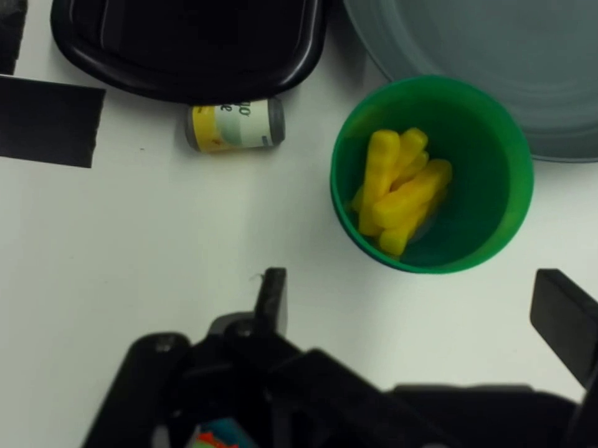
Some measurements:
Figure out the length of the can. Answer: 54 millimeters
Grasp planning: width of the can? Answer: 26 millimeters
